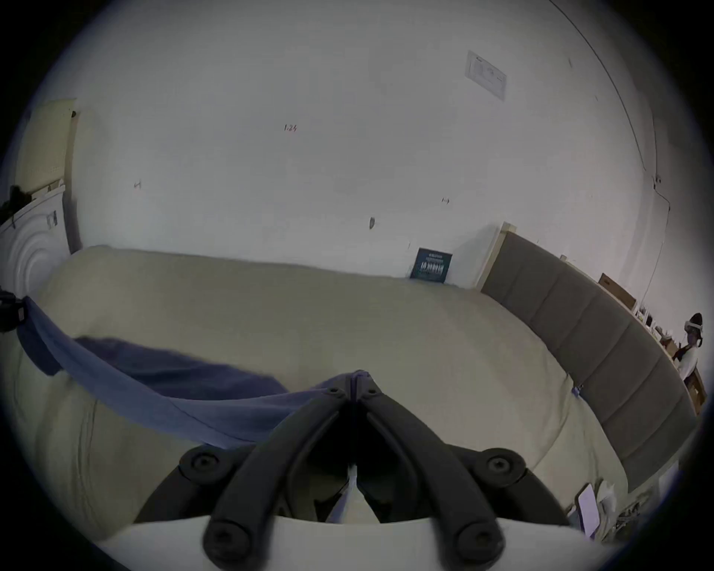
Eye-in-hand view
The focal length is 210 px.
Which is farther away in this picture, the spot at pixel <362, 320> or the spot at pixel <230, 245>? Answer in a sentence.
Seen from the camera, of the spot at pixel <362, 320> and the spot at pixel <230, 245> the further one is the spot at pixel <230, 245>.
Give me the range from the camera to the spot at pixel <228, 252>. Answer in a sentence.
In this image, the depth of the spot at pixel <228, 252> is roughly 0.697 meters.
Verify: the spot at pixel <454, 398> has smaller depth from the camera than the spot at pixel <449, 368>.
Yep.
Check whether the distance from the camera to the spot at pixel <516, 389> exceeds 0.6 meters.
Nope.
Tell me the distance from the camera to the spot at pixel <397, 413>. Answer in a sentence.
The range from the camera to the spot at pixel <397, 413> is 0.072 meters.
